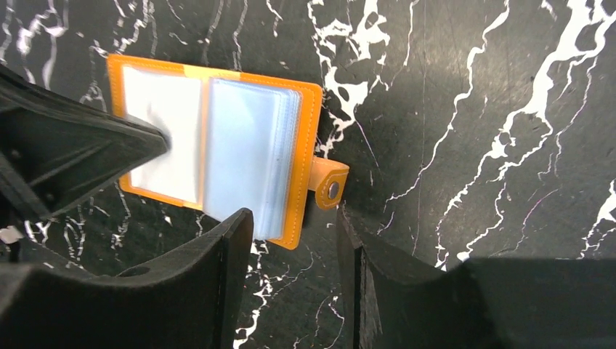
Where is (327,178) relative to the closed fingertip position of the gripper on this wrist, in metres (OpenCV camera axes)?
(0.019, -0.017, 0.036)

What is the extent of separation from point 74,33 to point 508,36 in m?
0.289

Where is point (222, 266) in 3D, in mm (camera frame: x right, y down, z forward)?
(-27, 27, 97)

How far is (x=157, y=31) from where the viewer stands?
0.214m

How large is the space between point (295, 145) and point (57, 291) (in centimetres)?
15.2

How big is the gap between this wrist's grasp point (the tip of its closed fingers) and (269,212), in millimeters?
53

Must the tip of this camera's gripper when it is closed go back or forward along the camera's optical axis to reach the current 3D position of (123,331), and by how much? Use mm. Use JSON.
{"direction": "back", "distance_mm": 98}

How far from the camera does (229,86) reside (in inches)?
7.49

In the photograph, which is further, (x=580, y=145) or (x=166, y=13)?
(x=166, y=13)

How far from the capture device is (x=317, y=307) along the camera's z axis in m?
0.238

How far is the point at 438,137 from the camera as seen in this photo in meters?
0.184

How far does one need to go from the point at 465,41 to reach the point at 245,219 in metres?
0.147

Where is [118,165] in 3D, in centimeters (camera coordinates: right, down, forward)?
(-12.3, -0.8, 20.3)

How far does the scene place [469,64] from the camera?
17.0 centimetres

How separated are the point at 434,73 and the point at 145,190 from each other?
0.217 meters

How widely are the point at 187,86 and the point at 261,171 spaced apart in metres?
0.075

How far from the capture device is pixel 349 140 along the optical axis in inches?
7.80

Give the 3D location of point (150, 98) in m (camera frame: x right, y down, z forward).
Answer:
(-0.109, -0.054, 0.215)

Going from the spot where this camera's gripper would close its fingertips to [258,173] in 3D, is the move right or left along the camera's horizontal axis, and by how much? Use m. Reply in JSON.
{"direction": "left", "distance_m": 0.023}

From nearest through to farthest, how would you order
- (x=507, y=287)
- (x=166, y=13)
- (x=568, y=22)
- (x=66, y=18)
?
(x=507, y=287) < (x=568, y=22) < (x=166, y=13) < (x=66, y=18)

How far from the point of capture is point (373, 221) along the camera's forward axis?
0.683 feet

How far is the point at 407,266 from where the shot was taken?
0.252 feet

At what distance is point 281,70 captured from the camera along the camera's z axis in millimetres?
198

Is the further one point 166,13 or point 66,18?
point 66,18

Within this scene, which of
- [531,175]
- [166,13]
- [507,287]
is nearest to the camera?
[507,287]

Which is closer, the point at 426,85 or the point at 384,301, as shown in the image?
the point at 384,301

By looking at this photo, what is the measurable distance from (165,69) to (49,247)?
0.760 ft
